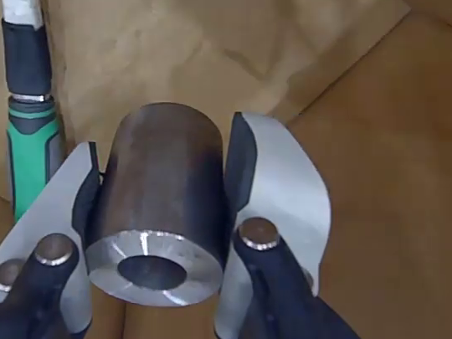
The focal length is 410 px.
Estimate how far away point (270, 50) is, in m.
0.20
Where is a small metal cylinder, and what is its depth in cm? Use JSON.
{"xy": [160, 216], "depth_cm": 9.6}
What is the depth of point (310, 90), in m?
0.21
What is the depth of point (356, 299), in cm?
13.8
